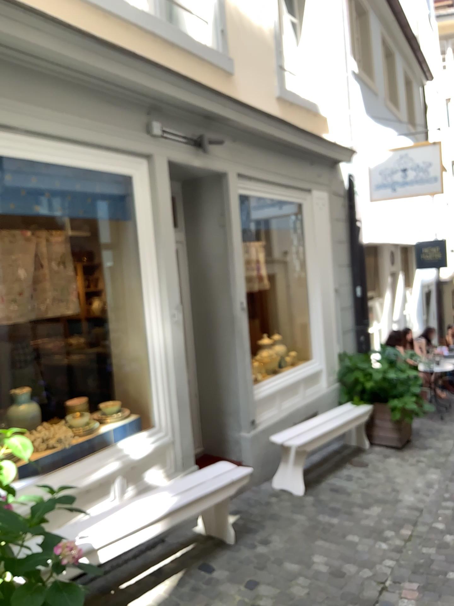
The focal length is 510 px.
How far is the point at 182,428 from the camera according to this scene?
3.83 metres

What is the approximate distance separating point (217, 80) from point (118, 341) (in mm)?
2195

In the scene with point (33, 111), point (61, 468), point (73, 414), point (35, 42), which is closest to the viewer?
point (35, 42)

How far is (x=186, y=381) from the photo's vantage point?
4.60 metres

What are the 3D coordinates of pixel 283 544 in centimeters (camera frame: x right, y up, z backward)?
(37, -160, -338)

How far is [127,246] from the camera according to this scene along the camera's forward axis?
3719 mm

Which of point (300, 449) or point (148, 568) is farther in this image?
point (300, 449)

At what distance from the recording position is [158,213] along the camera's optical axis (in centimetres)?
363

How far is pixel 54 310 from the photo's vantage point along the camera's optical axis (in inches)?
135

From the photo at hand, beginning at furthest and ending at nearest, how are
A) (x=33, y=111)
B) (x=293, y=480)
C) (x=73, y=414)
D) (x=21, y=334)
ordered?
1. (x=293, y=480)
2. (x=73, y=414)
3. (x=21, y=334)
4. (x=33, y=111)

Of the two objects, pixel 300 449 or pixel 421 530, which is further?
pixel 300 449

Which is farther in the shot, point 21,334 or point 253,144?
point 253,144

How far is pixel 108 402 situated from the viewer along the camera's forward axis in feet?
12.4

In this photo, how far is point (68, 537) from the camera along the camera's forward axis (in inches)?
89.3

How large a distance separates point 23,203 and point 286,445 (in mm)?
2860

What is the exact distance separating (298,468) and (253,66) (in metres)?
3.64

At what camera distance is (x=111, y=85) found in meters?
3.18

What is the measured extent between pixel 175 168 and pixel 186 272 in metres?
1.07

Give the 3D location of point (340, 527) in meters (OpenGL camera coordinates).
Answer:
(0.80, -1.61, -3.65)

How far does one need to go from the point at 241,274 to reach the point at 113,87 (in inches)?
72.6

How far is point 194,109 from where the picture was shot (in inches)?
150

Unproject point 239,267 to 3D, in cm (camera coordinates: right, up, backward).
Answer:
(9, 29, -441)

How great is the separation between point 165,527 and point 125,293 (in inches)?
64.9
